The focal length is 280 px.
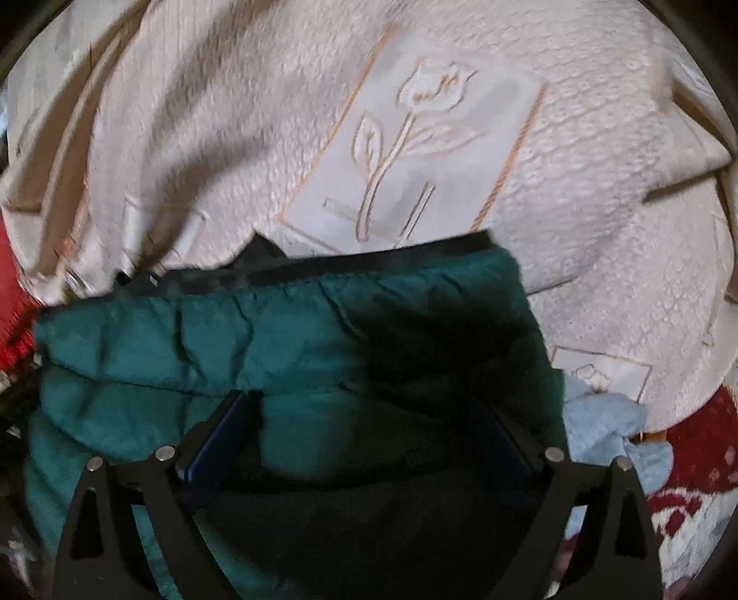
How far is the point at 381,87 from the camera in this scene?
0.14 m

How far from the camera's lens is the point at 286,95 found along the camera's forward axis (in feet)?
0.48

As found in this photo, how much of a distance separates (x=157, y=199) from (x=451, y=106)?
20.2 centimetres

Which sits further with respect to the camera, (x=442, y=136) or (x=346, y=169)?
(x=346, y=169)

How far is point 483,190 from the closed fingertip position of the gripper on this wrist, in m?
0.13

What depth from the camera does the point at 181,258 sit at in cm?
19.6

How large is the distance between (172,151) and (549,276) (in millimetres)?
250

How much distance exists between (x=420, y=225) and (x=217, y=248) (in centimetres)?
15.2

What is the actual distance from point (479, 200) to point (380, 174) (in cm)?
6.1

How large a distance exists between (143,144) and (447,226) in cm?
20.8

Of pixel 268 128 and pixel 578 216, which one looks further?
pixel 268 128

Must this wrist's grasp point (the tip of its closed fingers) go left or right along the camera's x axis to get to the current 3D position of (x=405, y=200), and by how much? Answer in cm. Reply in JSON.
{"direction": "right", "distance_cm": 2.7}

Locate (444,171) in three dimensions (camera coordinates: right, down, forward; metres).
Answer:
(0.050, -0.083, 0.142)

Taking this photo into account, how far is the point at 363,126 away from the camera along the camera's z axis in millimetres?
155

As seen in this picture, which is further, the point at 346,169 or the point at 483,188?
the point at 346,169

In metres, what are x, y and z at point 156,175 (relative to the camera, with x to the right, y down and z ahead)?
(-0.136, -0.094, 0.138)

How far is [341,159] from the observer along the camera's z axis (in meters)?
0.17

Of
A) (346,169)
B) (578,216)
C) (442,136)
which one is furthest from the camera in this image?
(346,169)

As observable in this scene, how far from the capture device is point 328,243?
17.3cm

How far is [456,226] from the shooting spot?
148 mm

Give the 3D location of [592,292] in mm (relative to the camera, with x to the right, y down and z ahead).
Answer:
(170, -17, 153)

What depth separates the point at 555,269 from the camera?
0.439 ft

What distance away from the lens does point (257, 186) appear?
0.585 feet

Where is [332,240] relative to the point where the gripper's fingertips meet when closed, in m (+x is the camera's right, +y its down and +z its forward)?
(-0.017, -0.083, 0.043)

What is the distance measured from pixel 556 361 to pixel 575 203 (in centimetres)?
11.9

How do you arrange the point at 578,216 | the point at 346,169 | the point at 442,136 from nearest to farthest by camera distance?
the point at 578,216
the point at 442,136
the point at 346,169
